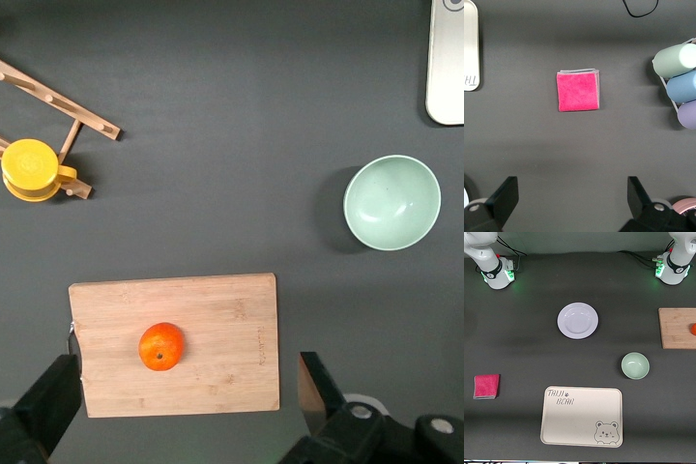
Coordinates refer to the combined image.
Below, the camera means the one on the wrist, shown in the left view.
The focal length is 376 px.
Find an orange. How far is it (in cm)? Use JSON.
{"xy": [161, 345], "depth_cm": 55.4}
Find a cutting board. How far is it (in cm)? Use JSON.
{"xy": [222, 387], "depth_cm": 62.4}
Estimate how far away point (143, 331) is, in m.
0.608
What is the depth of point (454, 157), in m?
0.561
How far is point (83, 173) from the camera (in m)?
0.575
